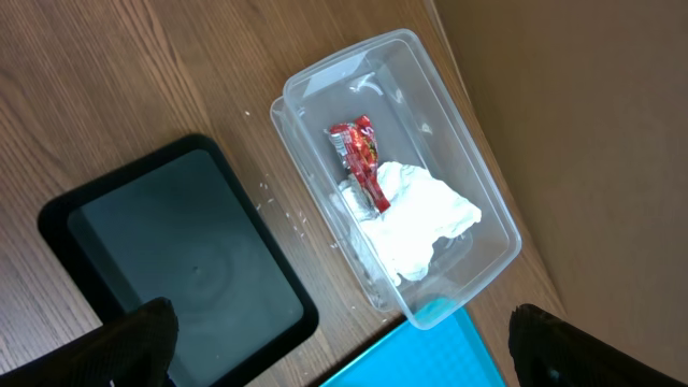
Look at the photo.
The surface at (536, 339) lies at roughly 83 mm from the camera.
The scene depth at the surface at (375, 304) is 482 mm.
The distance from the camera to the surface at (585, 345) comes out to 69 mm.
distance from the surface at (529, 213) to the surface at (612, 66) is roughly 260 mm
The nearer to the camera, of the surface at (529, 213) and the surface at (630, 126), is the surface at (630, 126).
